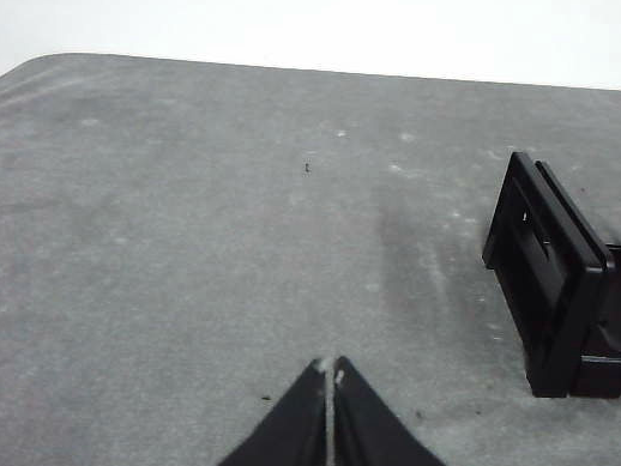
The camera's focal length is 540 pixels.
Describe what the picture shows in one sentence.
A black slotted object stands at the right of a worn grey surface, with the dark tips of a gripper at the bottom edge and a bright white background at the top.
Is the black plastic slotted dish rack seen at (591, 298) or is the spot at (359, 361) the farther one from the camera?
the spot at (359, 361)
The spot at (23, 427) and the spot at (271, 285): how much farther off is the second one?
89 millimetres
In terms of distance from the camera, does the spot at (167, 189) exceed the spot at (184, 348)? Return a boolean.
true
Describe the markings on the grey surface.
Mottled, with pale scuffs and small dark specks
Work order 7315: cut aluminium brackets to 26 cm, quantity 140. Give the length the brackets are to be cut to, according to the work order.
26 cm
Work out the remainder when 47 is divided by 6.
The remainder is 5, because 6 times 7 is 42 and 47 minus 42 is 5.
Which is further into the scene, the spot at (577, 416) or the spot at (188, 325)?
the spot at (188, 325)
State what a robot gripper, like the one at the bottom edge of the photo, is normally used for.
It is used for grasping and moving objects.
